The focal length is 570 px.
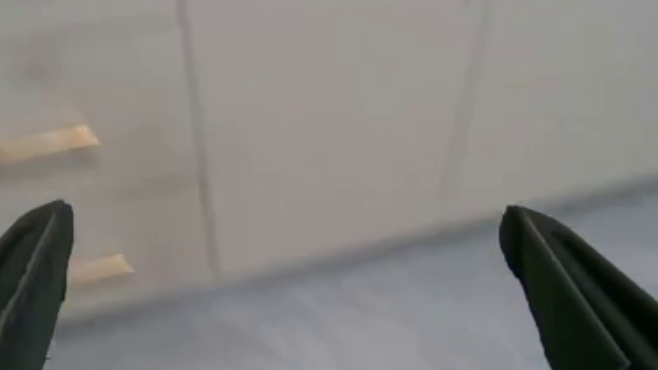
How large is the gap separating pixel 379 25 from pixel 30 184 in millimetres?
516

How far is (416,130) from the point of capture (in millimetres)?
951

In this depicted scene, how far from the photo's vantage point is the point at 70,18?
2.015 feet

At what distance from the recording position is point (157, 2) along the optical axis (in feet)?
2.130

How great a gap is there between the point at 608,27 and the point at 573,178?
33.0 centimetres

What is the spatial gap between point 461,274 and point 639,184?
487 mm

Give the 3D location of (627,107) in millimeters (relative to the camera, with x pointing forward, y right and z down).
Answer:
(1103, 522, -134)

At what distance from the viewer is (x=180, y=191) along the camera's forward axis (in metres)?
0.825

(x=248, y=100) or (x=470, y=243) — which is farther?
(x=470, y=243)

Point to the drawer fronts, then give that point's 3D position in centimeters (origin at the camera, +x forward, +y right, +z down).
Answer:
(7, 96), at (63.2, -37.5, -10.5)

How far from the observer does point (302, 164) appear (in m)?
0.900

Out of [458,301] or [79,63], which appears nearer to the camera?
[79,63]

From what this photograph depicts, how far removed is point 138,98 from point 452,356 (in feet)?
2.005

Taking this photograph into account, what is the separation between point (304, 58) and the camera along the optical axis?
0.786 meters

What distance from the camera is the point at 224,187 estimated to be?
86.1 cm

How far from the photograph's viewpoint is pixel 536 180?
1144 millimetres

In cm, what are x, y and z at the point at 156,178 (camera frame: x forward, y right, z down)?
(79.3, -24.7, -0.9)
